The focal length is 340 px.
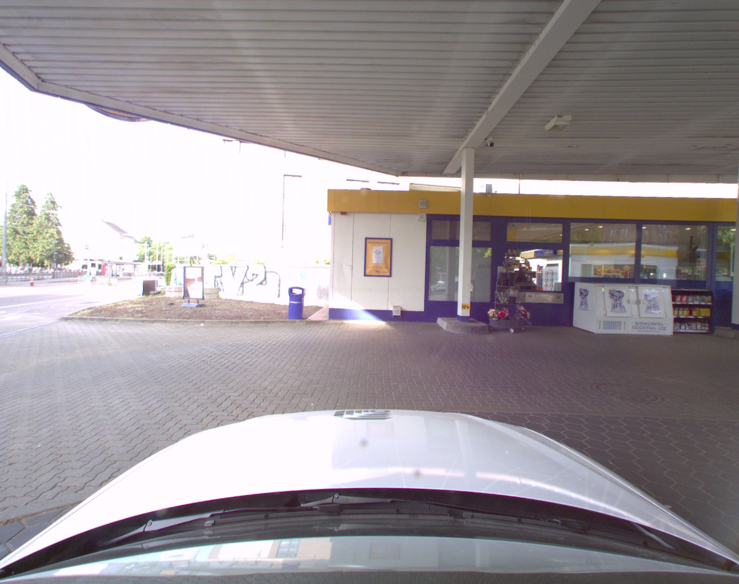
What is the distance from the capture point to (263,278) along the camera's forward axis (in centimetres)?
1631

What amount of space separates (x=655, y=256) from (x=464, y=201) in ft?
35.1

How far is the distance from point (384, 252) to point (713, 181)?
10.5m

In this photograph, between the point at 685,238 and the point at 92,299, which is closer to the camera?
the point at 685,238

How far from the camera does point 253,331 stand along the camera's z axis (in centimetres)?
839

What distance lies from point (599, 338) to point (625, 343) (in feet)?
1.77

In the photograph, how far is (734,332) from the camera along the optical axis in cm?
845

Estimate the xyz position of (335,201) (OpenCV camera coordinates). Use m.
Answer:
(-0.95, -2.42, 9.18)

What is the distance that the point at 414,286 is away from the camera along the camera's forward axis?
9.40 meters

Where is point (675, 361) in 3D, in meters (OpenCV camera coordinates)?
(5.41, 1.20, 6.33)

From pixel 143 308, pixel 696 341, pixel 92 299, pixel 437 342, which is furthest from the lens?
pixel 92 299

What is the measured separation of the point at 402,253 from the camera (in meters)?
9.36

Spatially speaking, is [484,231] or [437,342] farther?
[484,231]

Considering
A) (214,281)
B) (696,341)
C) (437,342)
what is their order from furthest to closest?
(214,281), (696,341), (437,342)

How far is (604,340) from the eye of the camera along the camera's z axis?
767cm

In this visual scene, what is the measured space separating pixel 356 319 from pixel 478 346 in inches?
141

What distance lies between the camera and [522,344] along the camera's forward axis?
7162mm

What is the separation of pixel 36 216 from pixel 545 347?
278 ft

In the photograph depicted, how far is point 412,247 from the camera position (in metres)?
9.36

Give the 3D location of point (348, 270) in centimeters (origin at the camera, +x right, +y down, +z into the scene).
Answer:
(-60, -59, 934)

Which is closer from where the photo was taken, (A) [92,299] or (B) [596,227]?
(B) [596,227]

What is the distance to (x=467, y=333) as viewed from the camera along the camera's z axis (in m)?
7.94

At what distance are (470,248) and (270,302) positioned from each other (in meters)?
10.1
